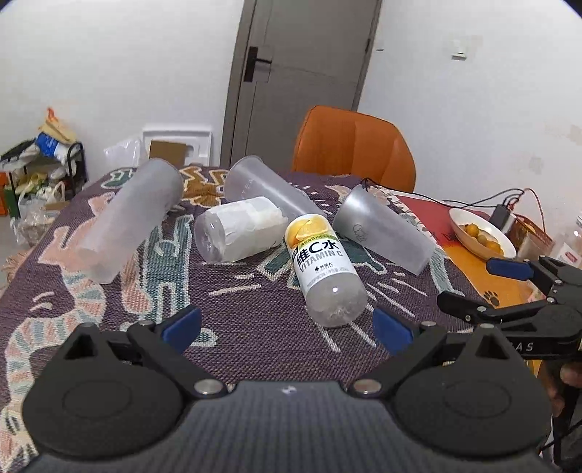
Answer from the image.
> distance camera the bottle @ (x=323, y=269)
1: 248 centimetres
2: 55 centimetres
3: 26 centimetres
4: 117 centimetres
3
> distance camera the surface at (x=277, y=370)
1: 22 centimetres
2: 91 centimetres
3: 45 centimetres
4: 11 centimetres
1
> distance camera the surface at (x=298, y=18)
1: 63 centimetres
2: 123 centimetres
2
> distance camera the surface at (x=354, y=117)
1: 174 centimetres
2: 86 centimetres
2
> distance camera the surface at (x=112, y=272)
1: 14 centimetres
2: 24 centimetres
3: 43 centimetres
2
